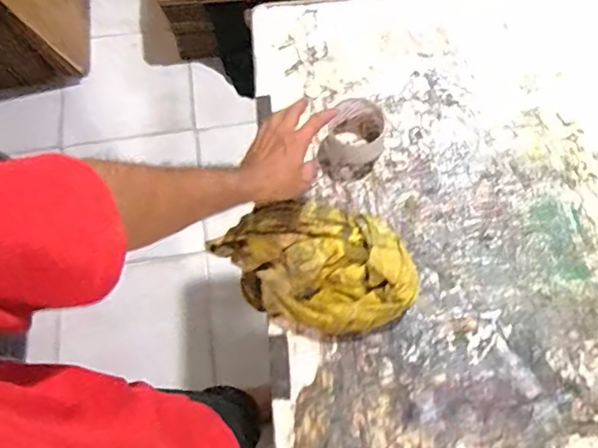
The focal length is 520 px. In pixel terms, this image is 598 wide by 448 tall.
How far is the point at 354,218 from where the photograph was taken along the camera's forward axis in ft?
2.286

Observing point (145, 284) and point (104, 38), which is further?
point (104, 38)

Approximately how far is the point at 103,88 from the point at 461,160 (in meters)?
1.393

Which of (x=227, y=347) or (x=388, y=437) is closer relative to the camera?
(x=388, y=437)

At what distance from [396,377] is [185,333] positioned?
90.4 centimetres

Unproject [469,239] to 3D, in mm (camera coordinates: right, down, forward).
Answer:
(241, 22, 704)

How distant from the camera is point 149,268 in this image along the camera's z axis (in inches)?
59.32

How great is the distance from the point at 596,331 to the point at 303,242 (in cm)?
40.3

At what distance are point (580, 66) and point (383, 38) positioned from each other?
1.046 feet

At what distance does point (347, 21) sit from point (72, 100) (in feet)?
4.025

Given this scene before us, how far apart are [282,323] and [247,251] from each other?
108mm

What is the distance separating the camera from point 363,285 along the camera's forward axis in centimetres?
67.0

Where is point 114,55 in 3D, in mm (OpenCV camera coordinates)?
(-598, -555, 1780)

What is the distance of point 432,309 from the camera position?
2.197 feet

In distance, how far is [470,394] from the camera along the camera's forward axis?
62.5 centimetres

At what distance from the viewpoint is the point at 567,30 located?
804 millimetres

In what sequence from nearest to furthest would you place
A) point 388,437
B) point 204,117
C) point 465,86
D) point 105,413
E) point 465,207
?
point 105,413 → point 388,437 → point 465,207 → point 465,86 → point 204,117

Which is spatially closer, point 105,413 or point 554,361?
point 105,413

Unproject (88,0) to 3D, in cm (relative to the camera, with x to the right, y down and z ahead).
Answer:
(-69.7, -75.2, 182.5)

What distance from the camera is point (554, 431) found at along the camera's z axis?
0.603 meters

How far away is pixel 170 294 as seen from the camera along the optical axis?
4.836 ft

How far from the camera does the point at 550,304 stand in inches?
25.88

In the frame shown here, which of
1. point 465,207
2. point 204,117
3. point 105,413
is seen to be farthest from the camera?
point 204,117
